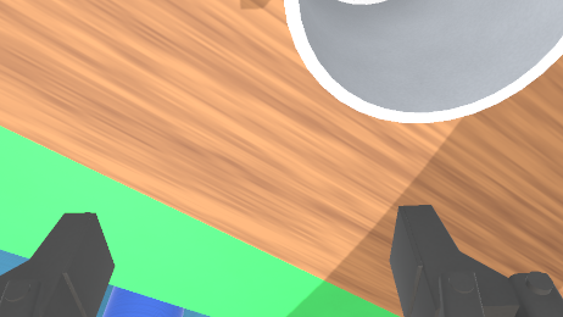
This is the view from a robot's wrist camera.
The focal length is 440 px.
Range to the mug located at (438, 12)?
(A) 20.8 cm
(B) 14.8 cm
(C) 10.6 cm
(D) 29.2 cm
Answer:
B
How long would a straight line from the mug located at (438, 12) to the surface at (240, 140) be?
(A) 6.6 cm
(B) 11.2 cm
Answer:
B
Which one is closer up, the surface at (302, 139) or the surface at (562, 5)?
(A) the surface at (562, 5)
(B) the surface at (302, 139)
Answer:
A
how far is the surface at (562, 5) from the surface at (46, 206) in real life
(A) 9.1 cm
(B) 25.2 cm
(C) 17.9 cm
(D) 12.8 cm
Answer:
B
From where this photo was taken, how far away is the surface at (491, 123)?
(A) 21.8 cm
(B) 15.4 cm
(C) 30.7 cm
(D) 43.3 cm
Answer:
A
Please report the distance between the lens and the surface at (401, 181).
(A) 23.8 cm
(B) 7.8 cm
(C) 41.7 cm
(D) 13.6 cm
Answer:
A
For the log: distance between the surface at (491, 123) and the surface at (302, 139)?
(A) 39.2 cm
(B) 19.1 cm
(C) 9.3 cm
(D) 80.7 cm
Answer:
C
